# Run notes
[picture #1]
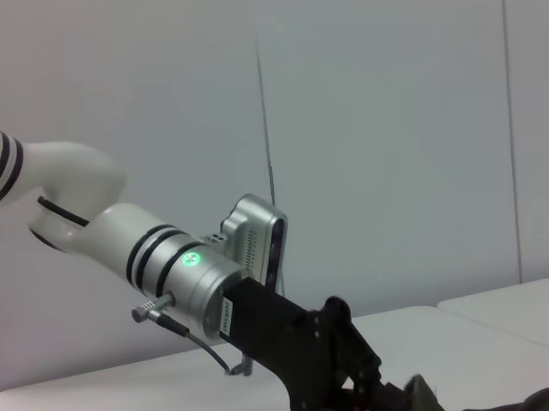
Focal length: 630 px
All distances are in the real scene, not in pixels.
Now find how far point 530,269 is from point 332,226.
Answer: Around 35.6 cm.
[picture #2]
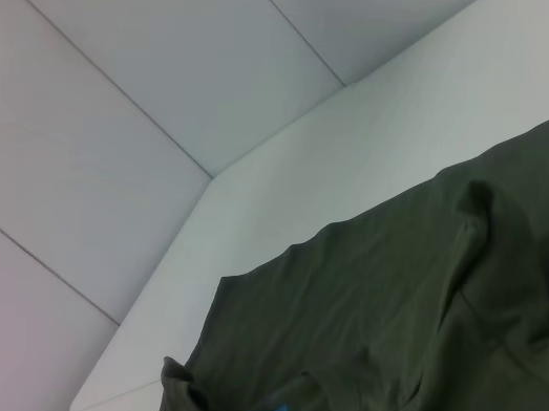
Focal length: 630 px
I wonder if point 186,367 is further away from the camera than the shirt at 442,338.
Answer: yes
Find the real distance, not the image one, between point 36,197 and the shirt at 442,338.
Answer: Best guess: 92.1 cm.
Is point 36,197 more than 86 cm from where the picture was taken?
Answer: yes
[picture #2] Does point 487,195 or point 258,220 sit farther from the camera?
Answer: Point 258,220 is further.
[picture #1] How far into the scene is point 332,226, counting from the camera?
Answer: Point 332,226 sits about 96.1 cm away.
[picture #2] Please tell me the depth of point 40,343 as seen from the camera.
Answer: I'd say 106.1 cm.
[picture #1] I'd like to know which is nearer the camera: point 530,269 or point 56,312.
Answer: Should be point 56,312.
